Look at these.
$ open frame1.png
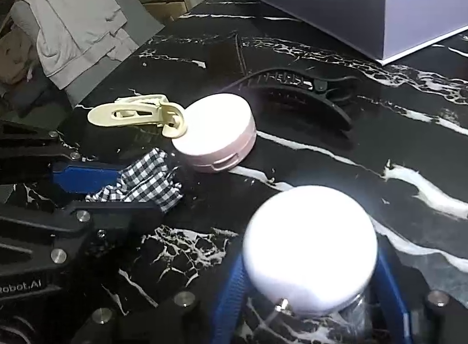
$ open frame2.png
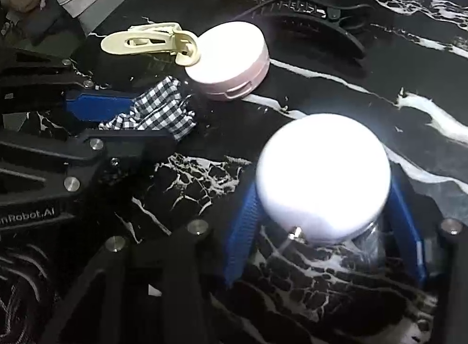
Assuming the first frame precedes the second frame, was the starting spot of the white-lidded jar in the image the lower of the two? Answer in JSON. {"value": "yes"}
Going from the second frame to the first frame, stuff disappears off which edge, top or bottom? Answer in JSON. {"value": "bottom"}
